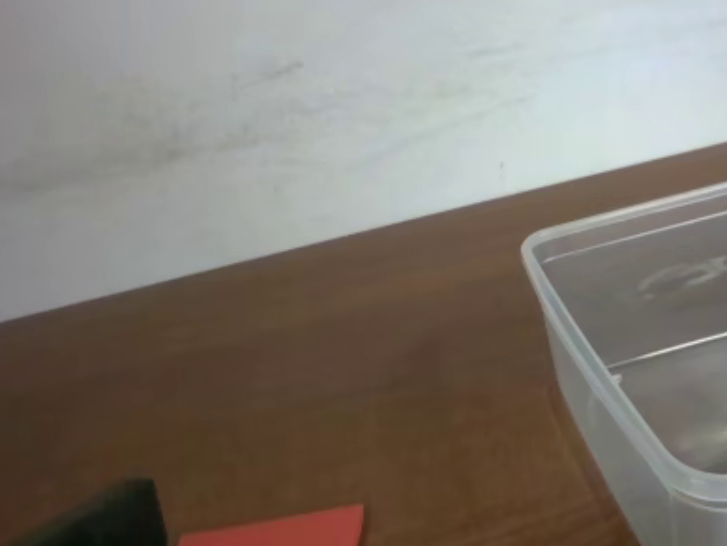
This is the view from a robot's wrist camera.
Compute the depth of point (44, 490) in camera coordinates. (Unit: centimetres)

40.8

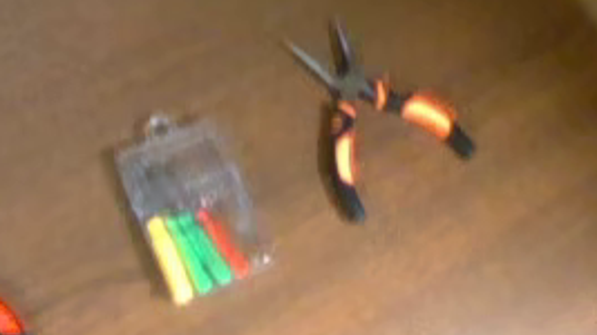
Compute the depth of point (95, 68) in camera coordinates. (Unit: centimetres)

54.8

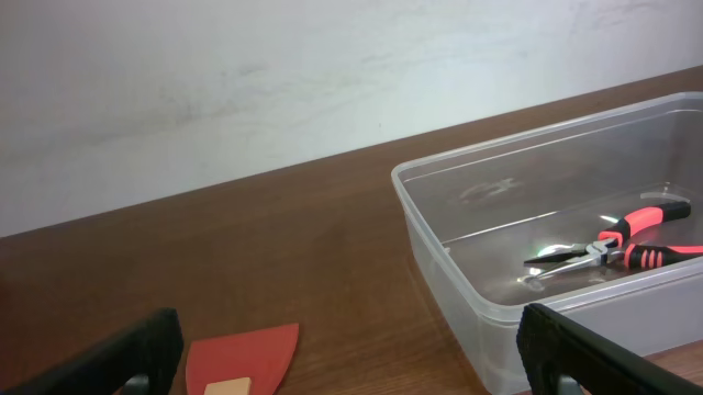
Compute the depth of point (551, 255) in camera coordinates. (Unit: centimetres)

32.9

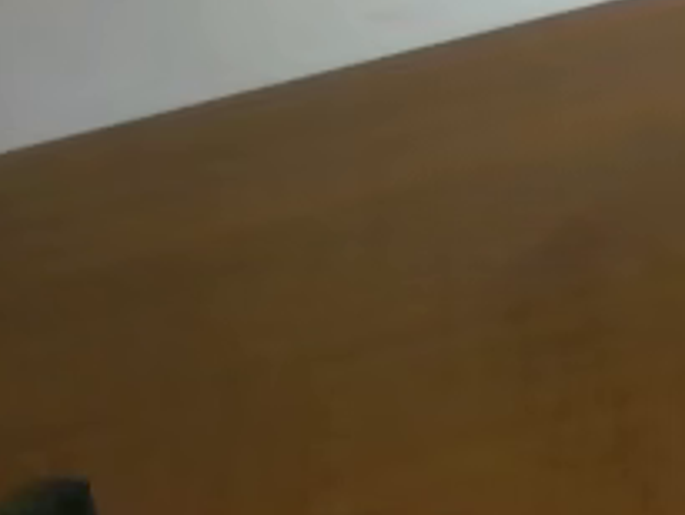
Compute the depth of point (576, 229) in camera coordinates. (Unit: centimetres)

43.0

